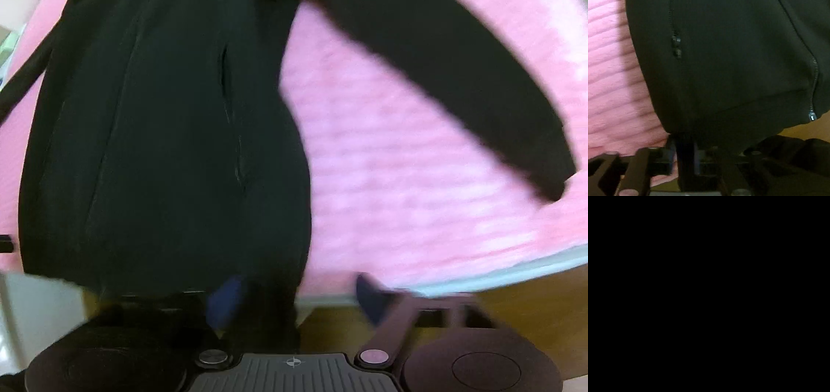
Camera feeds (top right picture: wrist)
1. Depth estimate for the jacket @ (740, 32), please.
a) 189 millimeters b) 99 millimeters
a)
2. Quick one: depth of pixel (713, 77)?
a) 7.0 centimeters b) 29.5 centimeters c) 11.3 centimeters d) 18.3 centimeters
d)
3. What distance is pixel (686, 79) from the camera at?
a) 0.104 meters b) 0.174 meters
b)
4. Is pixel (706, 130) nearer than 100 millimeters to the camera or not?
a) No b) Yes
a)
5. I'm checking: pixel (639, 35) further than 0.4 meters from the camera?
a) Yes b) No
b)
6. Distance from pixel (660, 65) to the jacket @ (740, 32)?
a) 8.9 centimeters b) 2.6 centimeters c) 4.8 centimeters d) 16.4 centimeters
a)
